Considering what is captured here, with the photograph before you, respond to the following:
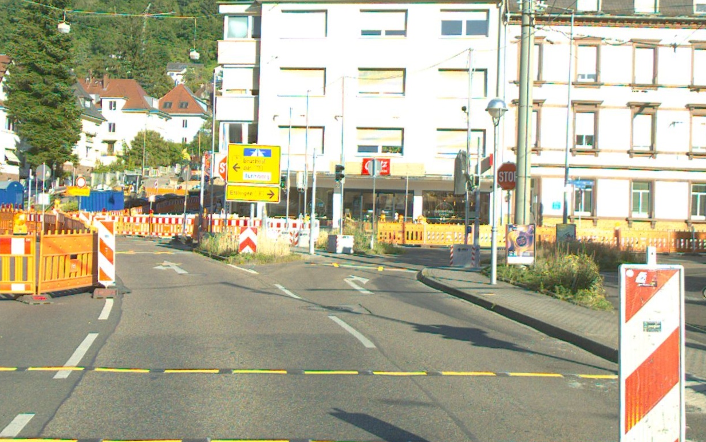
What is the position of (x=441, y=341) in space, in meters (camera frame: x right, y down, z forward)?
(1.05, 1.37, 11.19)

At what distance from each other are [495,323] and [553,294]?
4.19 meters

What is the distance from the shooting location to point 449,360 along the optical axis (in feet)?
32.4

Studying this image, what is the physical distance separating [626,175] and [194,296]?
121 feet

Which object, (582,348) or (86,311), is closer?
(582,348)

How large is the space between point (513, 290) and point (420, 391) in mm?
10394

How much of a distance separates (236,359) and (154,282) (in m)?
10.5

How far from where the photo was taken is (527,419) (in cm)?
709

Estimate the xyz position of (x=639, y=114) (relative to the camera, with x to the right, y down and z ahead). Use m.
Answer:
(14.83, -5.25, 49.06)

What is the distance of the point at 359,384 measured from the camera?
8.32 metres

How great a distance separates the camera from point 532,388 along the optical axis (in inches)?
330

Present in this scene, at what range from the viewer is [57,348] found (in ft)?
32.6

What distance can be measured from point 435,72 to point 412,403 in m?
42.3

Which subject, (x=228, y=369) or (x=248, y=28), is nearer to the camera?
(x=228, y=369)

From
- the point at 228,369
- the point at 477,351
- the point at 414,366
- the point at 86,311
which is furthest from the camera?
the point at 86,311

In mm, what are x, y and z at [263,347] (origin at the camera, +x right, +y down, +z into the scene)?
(-1003, 1343, 10331)

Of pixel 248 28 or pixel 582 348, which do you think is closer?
pixel 582 348

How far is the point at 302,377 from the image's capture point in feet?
28.3

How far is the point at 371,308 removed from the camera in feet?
49.0

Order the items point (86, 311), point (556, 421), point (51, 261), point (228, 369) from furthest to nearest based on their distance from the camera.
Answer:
point (51, 261) → point (86, 311) → point (228, 369) → point (556, 421)

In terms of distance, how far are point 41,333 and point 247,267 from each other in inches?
533

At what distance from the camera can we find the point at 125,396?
7573 millimetres

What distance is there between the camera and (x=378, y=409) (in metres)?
7.21
